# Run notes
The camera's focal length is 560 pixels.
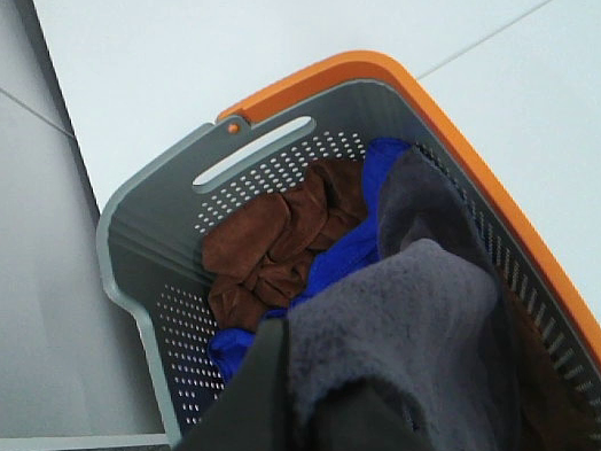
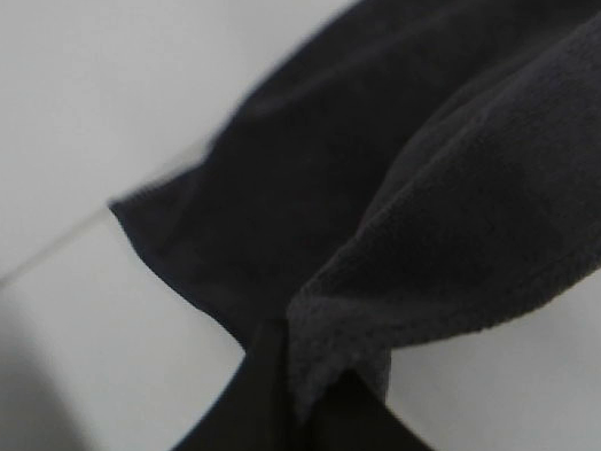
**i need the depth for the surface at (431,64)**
The camera is 30 centimetres from the surface at (431,64).

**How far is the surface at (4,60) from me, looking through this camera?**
Its depth is about 38 centimetres.

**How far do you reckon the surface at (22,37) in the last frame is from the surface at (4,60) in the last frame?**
It's about 2 centimetres.

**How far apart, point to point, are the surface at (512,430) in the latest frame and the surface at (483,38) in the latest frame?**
It's about 19 centimetres.

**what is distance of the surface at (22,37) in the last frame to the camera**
It's roughly 38 centimetres from the lens.

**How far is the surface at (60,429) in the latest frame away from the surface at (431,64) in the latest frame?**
It comes to 28 centimetres.

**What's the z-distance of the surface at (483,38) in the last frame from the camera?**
30 centimetres.

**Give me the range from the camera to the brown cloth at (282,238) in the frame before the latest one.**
The camera is 52 centimetres from the brown cloth at (282,238) in the frame before the latest one.

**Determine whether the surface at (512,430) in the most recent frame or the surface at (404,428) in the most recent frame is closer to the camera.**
It's the surface at (404,428) in the most recent frame.

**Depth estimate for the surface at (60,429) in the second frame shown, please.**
Looks like 30 centimetres.

